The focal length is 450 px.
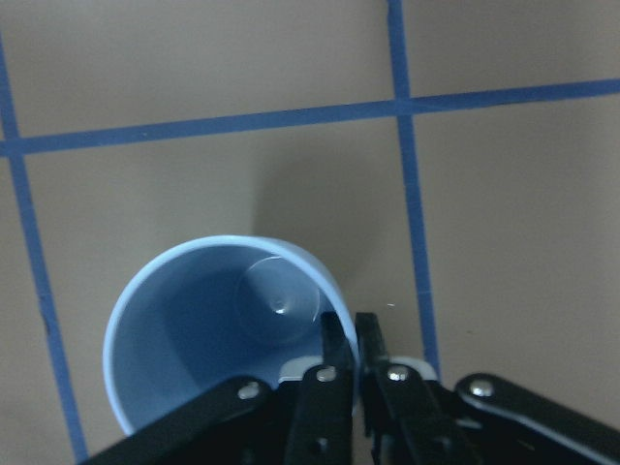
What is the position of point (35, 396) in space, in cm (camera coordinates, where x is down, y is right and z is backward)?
(10.8, -18.3, -29.3)

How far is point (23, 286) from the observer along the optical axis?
0.283 metres

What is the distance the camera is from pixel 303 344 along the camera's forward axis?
258 millimetres

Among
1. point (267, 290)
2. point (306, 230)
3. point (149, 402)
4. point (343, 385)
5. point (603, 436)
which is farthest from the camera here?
point (306, 230)

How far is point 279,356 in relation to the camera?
0.817 feet

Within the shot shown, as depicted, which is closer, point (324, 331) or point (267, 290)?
point (324, 331)

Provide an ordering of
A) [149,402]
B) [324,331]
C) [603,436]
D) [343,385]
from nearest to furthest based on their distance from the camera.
[603,436]
[343,385]
[324,331]
[149,402]

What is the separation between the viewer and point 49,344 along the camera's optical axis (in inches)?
11.34

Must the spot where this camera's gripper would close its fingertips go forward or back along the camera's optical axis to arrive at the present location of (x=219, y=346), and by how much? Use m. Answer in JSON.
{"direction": "forward", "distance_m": 0.065}

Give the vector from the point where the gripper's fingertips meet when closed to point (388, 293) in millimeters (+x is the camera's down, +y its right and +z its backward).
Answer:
(1, 33, -128)

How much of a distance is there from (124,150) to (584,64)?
0.924 ft

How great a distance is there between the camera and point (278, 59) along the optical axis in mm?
268

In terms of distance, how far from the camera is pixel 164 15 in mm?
264

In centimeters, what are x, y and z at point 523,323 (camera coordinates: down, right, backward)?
(5.9, 13.2, -29.1)

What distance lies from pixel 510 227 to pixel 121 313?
0.750ft

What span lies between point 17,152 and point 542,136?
12.53 inches

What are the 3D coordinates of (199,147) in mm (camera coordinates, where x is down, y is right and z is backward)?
(-50, -72, -273)

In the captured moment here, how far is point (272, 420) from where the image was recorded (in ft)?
0.285

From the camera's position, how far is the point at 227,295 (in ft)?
0.803

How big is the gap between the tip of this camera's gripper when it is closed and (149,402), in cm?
7.6

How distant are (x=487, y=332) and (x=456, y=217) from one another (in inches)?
3.08

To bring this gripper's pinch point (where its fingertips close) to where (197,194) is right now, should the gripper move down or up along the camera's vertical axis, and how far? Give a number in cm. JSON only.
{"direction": "up", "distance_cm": 6.1}

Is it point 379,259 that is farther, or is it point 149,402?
point 379,259

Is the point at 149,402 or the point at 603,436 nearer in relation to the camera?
the point at 603,436

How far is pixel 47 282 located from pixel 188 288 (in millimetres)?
139

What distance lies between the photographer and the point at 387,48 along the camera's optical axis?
26.8 cm

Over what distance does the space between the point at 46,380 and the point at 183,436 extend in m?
0.256
